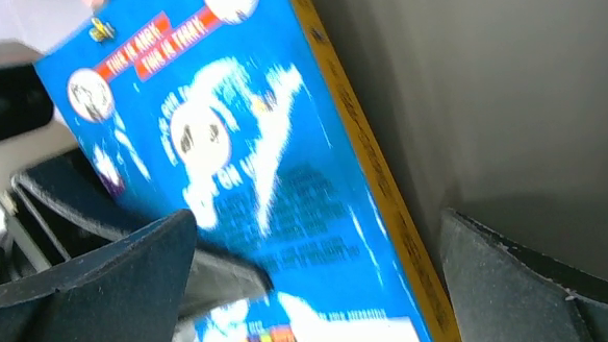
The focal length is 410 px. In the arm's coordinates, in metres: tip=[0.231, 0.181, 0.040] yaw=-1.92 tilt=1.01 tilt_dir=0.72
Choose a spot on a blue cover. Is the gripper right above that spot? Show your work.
Blue cover: at (255, 169)
Spot straight below the gripper: (328, 213)
Gap right in the picture ≈ -0.029 m
Gap up in the picture ≈ 0.010 m
Picture right, in the arm's axes = (cos(yaw), sin(yaw)) = (cos(-1.92), sin(-1.92)) = (-0.342, -0.940)
Picture up, in the arm's axes = (-sin(yaw), cos(yaw)) = (0.940, -0.342)
Move = gap right × picture right + gap up × picture up = -0.029 × (-0.342, -0.940) + 0.010 × (0.940, -0.342) = (0.019, 0.024) m
Target = tip + move = (0.231, 0.181) + (0.019, 0.024) = (0.250, 0.205) m
Length of the move = √(0.019² + 0.024²) = 0.031 m
Lined up (within 0.02 m)? 0.031 ≥ 0.02, so no
